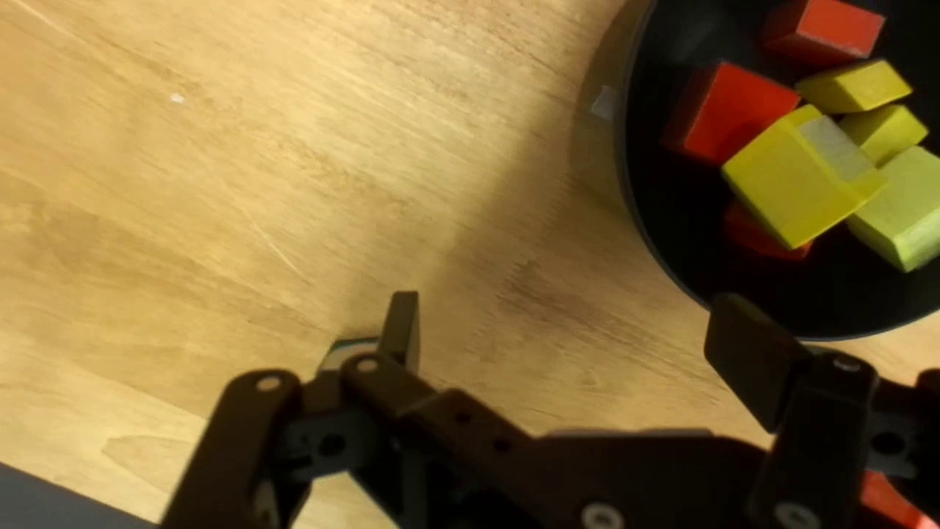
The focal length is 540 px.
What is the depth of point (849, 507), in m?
0.070
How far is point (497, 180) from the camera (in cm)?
25.5
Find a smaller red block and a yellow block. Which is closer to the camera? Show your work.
Smaller red block: pixel (745, 232), depth ≈ 23.6 cm
Yellow block: pixel (847, 90), depth ≈ 21.4 cm
Compare the depths: 21.4 < 23.6
Answer: yellow block
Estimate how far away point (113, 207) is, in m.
0.252
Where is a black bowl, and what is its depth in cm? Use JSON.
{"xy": [837, 296], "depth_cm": 22.4}
